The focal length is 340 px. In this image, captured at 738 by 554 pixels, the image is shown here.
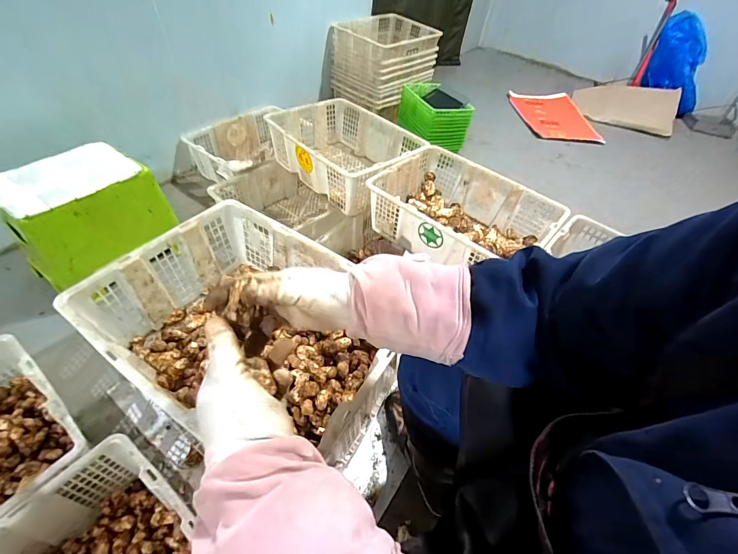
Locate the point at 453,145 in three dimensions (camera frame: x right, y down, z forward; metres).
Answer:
(0.424, -0.662, 1.701)

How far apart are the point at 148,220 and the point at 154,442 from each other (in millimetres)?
625

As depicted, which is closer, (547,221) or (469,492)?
(469,492)

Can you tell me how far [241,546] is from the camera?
0.659 feet

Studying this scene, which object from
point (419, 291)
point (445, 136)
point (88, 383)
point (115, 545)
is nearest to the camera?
point (419, 291)

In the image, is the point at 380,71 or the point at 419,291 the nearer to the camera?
the point at 419,291

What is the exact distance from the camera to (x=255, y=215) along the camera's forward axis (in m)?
0.686

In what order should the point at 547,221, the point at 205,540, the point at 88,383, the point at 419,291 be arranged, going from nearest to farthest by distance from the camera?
1. the point at 205,540
2. the point at 419,291
3. the point at 88,383
4. the point at 547,221

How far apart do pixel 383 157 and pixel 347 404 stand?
1107mm

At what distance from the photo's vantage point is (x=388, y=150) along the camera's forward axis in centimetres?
132.4

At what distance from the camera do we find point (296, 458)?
0.850 ft

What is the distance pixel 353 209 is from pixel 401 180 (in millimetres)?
182

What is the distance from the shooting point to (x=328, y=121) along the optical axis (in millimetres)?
1368

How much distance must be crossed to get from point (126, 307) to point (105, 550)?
42.5cm

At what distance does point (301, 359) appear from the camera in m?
0.564

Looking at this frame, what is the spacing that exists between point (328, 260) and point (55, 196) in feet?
2.383

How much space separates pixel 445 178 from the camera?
1.153m

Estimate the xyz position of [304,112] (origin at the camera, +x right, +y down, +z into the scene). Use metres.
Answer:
(-0.245, -0.619, 1.274)

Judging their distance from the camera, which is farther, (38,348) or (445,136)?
(445,136)

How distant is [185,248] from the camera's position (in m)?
0.660

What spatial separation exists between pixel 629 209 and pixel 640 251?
7.237ft

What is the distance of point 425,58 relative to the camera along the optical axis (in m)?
1.861

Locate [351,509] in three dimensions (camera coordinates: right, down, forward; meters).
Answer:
(-0.013, 0.164, 0.238)
